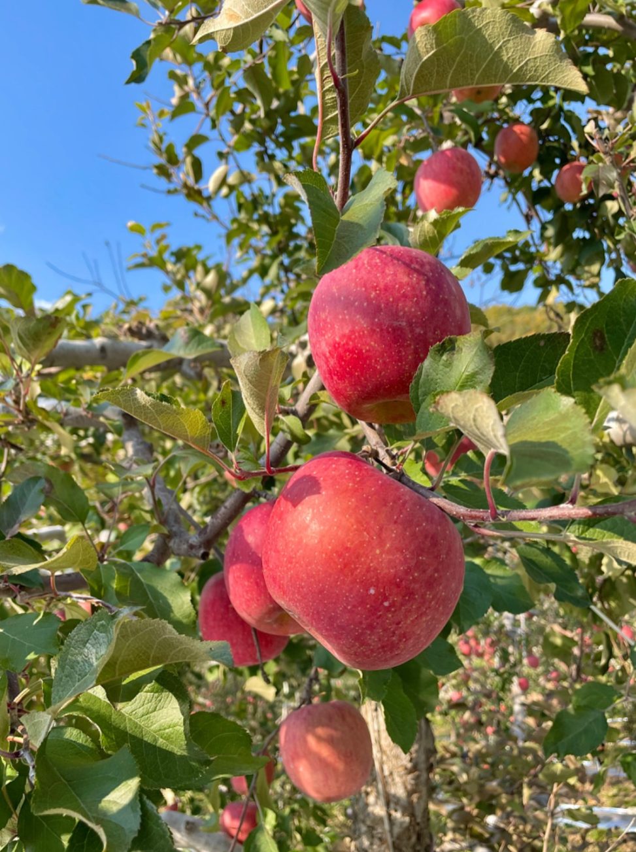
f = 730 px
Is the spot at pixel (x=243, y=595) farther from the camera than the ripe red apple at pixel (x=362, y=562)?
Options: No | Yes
Yes
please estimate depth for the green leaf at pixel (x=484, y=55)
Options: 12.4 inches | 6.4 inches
12.4 inches
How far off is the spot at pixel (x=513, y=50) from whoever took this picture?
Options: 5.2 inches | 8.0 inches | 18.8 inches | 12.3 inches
12.3 inches
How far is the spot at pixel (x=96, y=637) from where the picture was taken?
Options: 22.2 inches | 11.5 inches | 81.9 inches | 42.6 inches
11.5 inches
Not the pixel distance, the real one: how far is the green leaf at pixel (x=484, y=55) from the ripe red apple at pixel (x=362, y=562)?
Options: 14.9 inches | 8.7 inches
8.7 inches
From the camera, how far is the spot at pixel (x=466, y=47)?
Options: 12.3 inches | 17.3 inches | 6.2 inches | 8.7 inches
12.3 inches
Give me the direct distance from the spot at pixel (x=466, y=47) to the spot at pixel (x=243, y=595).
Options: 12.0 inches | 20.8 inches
12.0 inches
